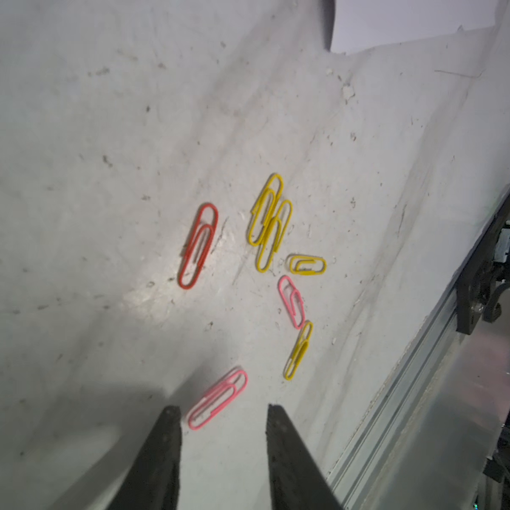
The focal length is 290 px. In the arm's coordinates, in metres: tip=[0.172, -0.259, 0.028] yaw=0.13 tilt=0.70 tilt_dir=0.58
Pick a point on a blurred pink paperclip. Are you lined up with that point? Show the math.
Blurred pink paperclip: at (217, 399)
Spot straight below the gripper: (196, 397)
Error right in the picture ≈ 0.009 m
Error up in the picture ≈ -0.004 m
Picture right, in the arm's axes = (cos(yaw), sin(yaw)) = (cos(0.13), sin(0.13)) = (0.992, 0.130)
Picture up, in the arm's axes = (-sin(yaw), cos(yaw)) = (-0.130, 0.992)
Move = error right · picture right + error up · picture up = 0.009 · (0.992, 0.130) + (-0.004) · (-0.130, 0.992) = (0.009, -0.003) m
Goal = tip + move = (0.172, -0.259) + (0.009, -0.003) = (0.181, -0.262) m
Length of the move = √(0.009² + (-0.003)²) = 0.009 m
Lined up (within 0.02 m)? 0.009 < 0.02, so yes
